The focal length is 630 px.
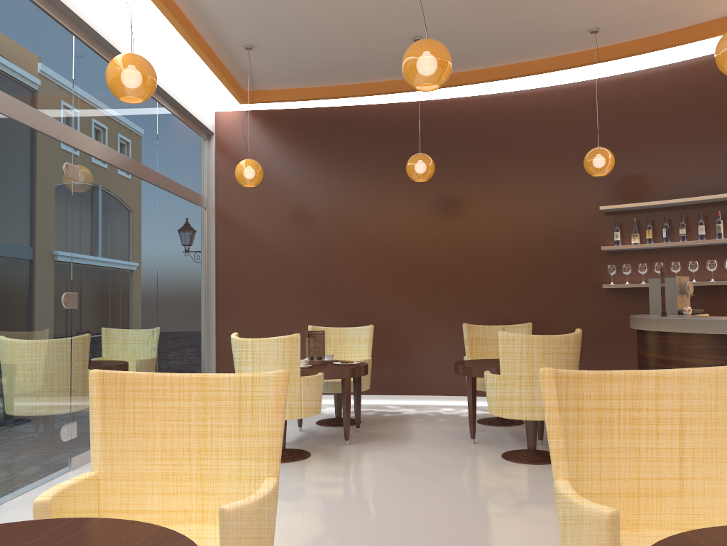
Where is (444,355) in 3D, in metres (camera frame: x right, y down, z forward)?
(0.99, 1.01, 7.77)

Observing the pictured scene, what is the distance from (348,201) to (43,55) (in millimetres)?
4155

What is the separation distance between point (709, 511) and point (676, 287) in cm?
391

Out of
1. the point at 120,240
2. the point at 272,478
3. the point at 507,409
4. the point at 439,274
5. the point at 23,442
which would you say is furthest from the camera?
the point at 439,274

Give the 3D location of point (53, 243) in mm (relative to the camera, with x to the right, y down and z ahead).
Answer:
(-2282, -217, 4636)

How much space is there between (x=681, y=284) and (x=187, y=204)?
532cm

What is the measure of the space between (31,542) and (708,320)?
4.15 m

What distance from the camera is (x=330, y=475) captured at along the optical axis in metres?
4.57

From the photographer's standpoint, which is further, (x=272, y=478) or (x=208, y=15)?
(x=208, y=15)

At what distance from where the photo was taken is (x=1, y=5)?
4.10 meters

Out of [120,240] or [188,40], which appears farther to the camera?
[188,40]

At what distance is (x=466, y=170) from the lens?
780 cm

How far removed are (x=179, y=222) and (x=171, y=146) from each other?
2.78 ft

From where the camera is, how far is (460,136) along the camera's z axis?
7.84m

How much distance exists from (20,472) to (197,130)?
4.76m

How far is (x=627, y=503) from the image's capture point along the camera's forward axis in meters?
2.14

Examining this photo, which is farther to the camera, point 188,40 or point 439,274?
point 439,274

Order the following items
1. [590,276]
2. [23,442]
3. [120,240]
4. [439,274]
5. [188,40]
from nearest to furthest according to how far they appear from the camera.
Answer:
1. [23,442]
2. [120,240]
3. [188,40]
4. [590,276]
5. [439,274]

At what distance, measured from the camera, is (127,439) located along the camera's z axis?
223 centimetres

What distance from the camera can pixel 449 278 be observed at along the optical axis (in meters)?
7.79

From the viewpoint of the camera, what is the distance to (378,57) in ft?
23.2

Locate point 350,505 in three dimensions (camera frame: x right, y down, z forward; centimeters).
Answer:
(-8, 143, 387)

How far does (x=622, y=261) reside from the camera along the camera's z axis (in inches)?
278
